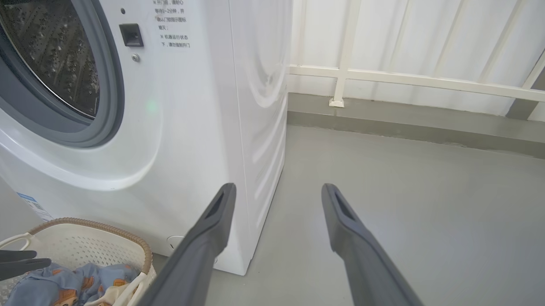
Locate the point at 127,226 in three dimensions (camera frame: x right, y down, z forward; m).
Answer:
(-0.285, 0.145, 0.421)

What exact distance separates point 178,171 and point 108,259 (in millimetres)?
351

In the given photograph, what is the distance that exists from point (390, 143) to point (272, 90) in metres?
0.708

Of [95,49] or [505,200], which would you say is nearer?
[95,49]

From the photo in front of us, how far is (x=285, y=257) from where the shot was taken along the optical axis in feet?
1.633

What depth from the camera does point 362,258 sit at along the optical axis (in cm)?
6.7

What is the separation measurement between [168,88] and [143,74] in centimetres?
4.4

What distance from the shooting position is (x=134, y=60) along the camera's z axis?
0.744 feet

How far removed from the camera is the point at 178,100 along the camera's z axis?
22.4cm

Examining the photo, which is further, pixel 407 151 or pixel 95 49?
pixel 407 151

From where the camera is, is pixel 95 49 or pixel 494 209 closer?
pixel 95 49

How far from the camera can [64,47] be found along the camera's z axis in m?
0.444

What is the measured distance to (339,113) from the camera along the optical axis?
3.307 feet

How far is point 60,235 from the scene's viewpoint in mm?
416

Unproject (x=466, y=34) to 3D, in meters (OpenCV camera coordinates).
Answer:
(0.755, -0.461, 0.823)

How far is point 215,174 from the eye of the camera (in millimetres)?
274

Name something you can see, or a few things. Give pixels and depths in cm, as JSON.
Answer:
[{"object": "rubber gasket", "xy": [109, 106], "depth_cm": 27.1}]

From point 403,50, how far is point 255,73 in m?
0.893
